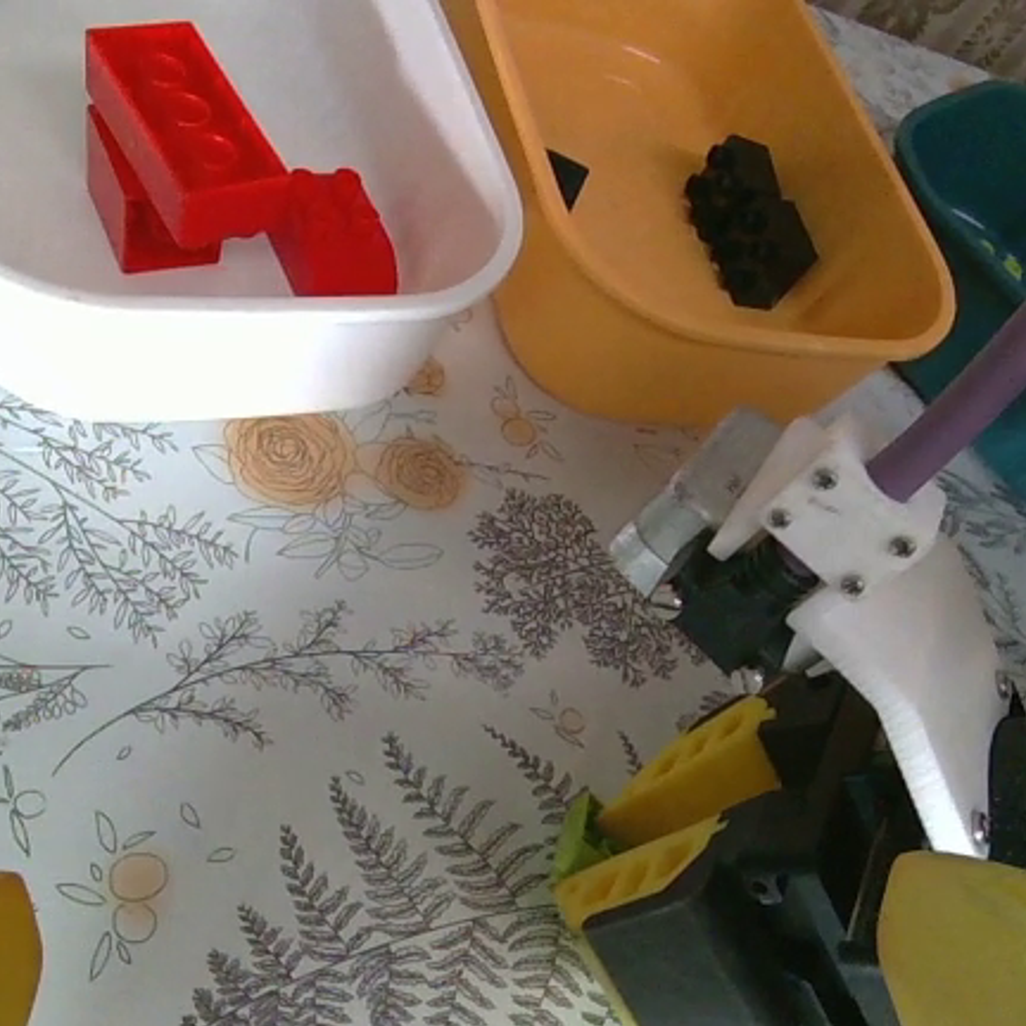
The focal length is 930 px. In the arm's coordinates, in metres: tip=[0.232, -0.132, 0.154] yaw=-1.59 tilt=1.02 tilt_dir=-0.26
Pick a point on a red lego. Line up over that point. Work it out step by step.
Red lego: at (212, 176)
Spot straight below the gripper: (236, 1020)
Error right in the image ≈ -0.037 m
Error up in the image ≈ 0.197 m
Image right, in the arm's axes = (cos(yaw), sin(yaw)) = (cos(-1.59), sin(-1.59)) = (-0.019, -1.000)
Image up, in the arm's axes = (-sin(yaw), cos(yaw)) = (1.000, -0.019)
Move = error right · image right + error up · image up = -0.037 · (-0.019, -1.000) + 0.197 · (1.000, -0.019) = (0.198, 0.033) m
Target = tip + move = (0.232, -0.132) + (0.198, 0.033) = (0.430, -0.099) m
Length of the move = √(0.198² + 0.033²) = 0.201 m
Lined up before moving (within 0.02 m)? 0.201 ≥ 0.02, so no
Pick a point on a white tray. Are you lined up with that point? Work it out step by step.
White tray: at (355, 84)
Spot straight below the gripper: (236, 1020)
Error right in the image ≈ 0.008 m
Error up in the image ≈ 0.316 m
Image right, in the arm's axes = (cos(yaw), sin(yaw)) = (cos(-1.59), sin(-1.59)) = (-0.019, -1.000)
Image up, in the arm's axes = (-sin(yaw), cos(yaw)) = (1.000, -0.019)
Move = error right · image right + error up · image up = 0.008 · (-0.019, -1.000) + 0.316 · (1.000, -0.019) = (0.316, -0.014) m
Target = tip + move = (0.232, -0.132) + (0.316, -0.014) = (0.548, -0.146) m
Length of the move = √(0.316² + (-0.014)²) = 0.316 m
Lined up (within 0.02 m)? 0.316 ≥ 0.02, so no
